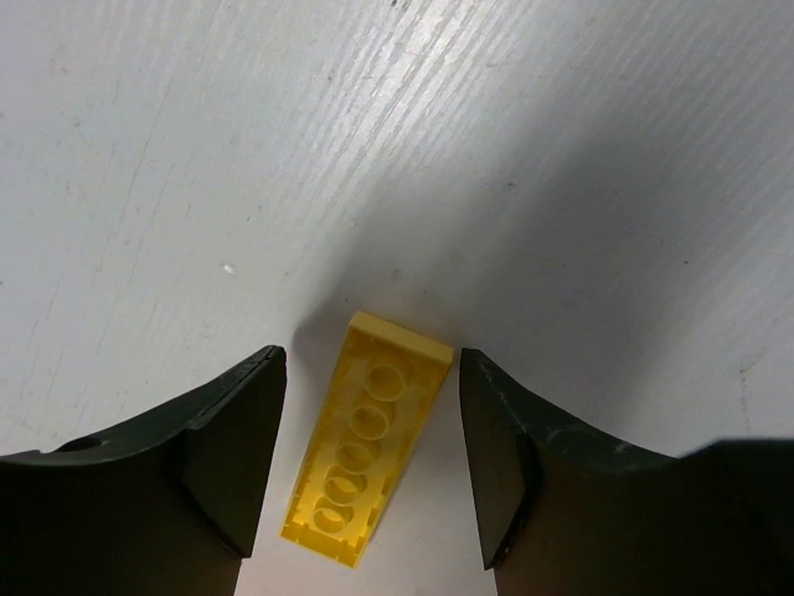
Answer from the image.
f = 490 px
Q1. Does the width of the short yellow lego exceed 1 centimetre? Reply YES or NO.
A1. YES

